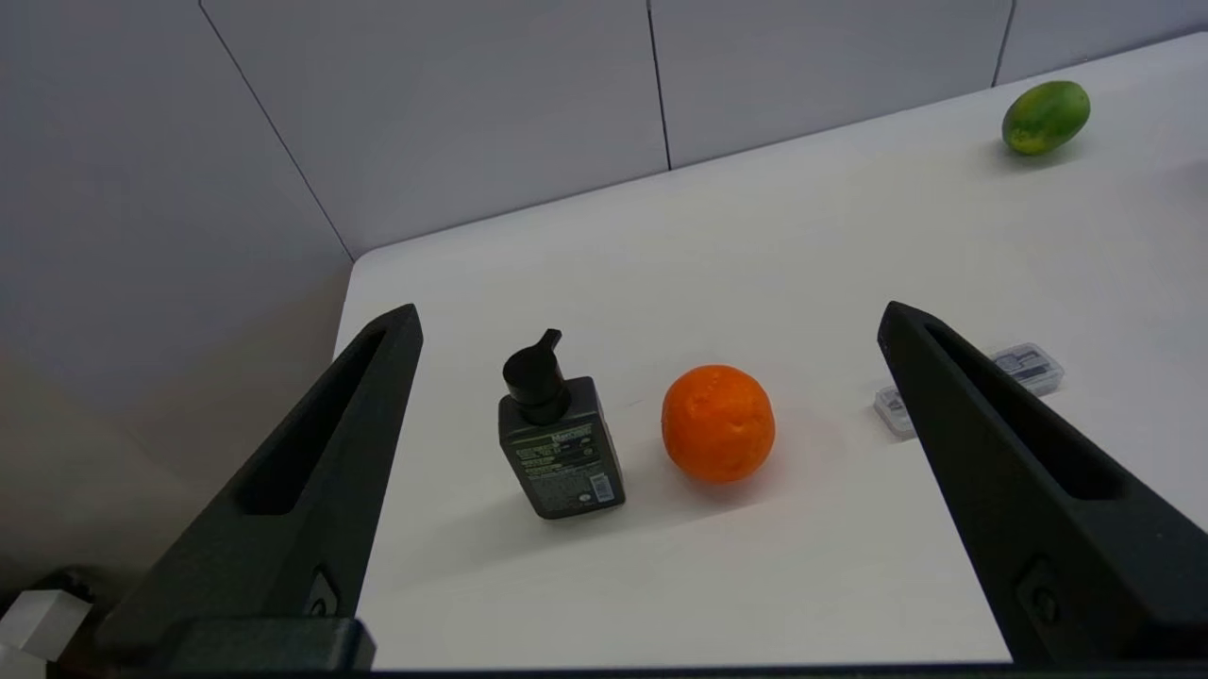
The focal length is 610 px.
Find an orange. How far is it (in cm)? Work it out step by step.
Location: (719, 423)
Endpoints: (713, 364), (723, 484)
Span in pixels = √((723 − 713)² + (484 − 364)²) = 120 px
Real span ≈ 7.9 cm
Depth = focal length × real span ÷ span in pixels = 610 × 7.9 ÷ 120 = 40.2 cm
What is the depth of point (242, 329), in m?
0.77
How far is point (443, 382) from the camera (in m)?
0.55
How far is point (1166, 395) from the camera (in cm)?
41.0
